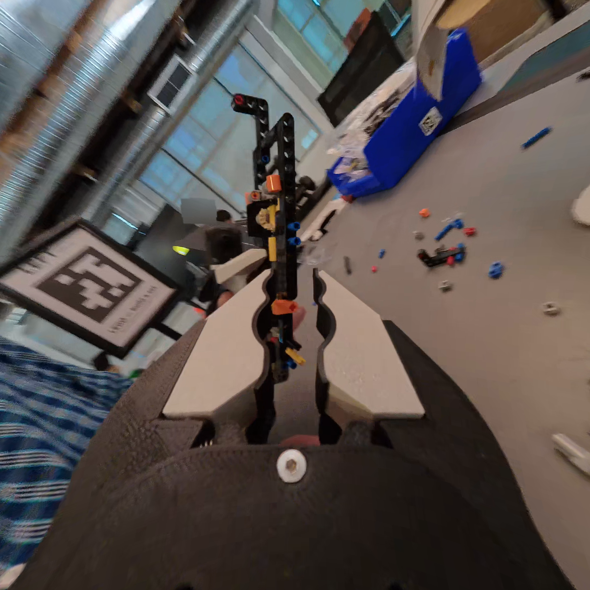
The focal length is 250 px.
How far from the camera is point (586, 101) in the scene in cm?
24.9

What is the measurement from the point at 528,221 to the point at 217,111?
563.5cm

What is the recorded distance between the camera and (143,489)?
0.046m

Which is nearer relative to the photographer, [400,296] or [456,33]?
[400,296]

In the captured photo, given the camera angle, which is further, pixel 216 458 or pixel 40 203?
pixel 40 203

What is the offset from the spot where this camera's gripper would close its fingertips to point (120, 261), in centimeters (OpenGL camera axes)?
(-46.9, 7.6, -51.3)

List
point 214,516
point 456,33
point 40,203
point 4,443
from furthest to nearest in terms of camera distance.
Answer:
point 40,203 → point 456,33 → point 4,443 → point 214,516

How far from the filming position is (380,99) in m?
0.478

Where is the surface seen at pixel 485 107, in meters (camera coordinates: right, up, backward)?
(0.318, 0.313, -0.412)

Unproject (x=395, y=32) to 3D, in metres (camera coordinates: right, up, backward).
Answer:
(1.644, 4.285, -4.044)

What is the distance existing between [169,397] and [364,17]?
6058 millimetres

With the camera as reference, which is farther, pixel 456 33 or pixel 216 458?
pixel 456 33

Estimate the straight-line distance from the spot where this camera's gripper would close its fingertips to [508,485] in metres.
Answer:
0.123

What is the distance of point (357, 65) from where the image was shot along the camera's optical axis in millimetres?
1163

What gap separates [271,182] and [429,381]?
0.121m

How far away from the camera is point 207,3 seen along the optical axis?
3.766 metres

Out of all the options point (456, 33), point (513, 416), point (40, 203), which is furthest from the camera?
point (40, 203)

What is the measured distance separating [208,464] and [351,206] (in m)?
0.701

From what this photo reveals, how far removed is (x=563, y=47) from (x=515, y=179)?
10.38 inches

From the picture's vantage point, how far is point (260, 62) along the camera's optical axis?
14.393 ft

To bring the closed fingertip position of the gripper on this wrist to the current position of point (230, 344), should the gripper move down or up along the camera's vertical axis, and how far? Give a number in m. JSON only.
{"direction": "down", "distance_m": 0.031}

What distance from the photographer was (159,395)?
67mm

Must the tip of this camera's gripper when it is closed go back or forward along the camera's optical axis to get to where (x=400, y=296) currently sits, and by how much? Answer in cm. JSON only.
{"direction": "forward", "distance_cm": 13.9}

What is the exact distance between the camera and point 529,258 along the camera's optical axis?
19.8cm

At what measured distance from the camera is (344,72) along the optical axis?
1.217m

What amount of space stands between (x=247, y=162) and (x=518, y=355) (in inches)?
215.50

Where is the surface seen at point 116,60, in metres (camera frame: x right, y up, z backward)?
(-1.747, 2.287, -2.417)
